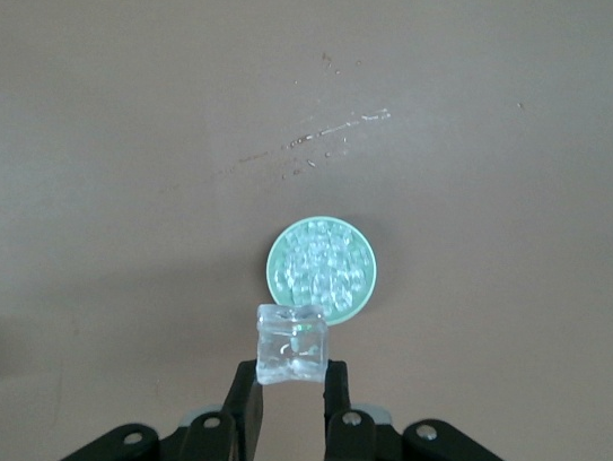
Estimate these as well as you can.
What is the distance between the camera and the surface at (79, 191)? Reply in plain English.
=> I'd estimate 0.573 meters.
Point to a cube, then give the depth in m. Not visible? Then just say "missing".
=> (292, 344), 0.174 meters
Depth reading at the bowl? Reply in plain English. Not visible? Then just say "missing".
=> 0.545 meters from the camera.
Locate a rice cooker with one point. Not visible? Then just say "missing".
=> missing
